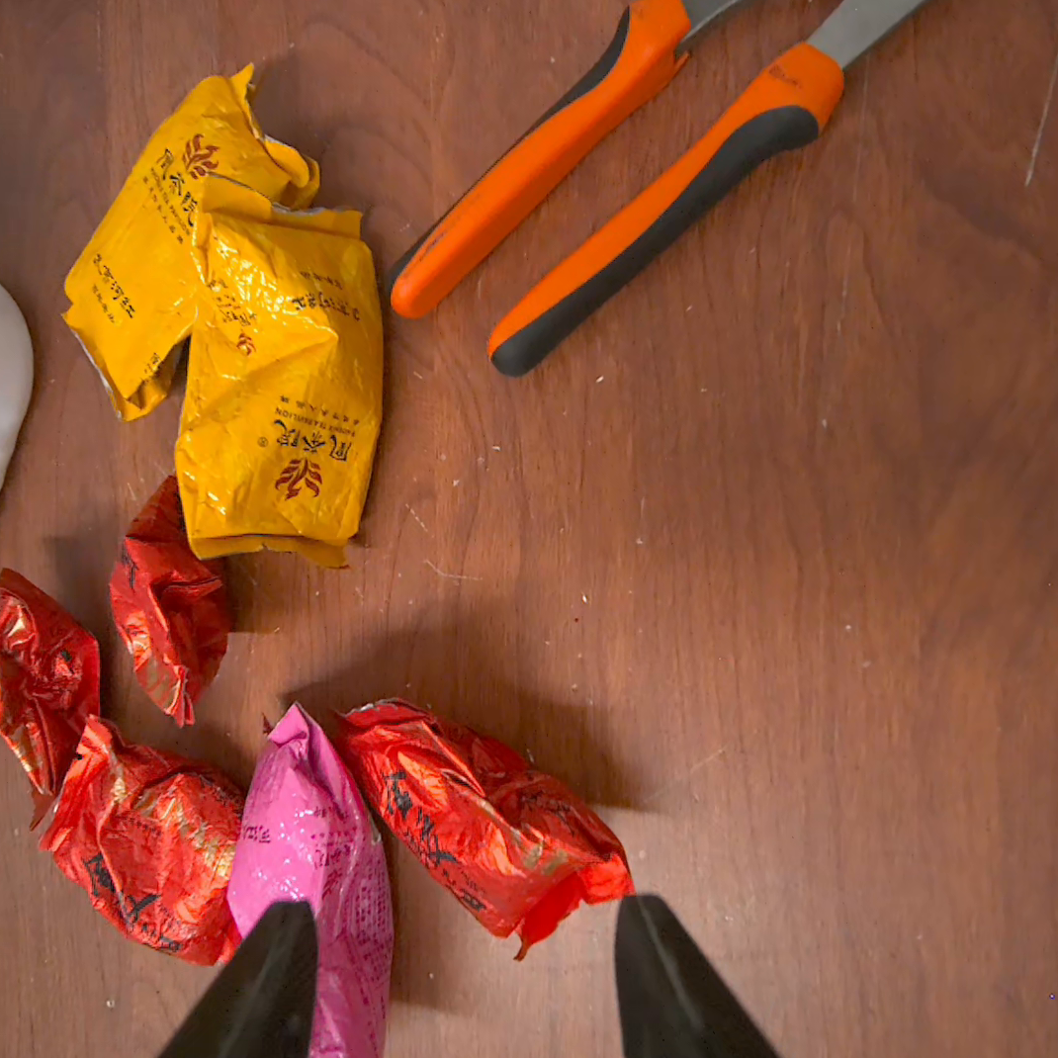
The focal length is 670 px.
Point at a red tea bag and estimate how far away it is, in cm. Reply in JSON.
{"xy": [504, 834], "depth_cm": 17.7}
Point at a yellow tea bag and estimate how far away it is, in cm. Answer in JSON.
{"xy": [280, 421], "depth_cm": 19.1}
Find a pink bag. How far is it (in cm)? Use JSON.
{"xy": [307, 841], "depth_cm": 19.0}
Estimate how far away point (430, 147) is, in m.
0.22
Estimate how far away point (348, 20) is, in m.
0.23
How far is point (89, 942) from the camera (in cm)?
28.3
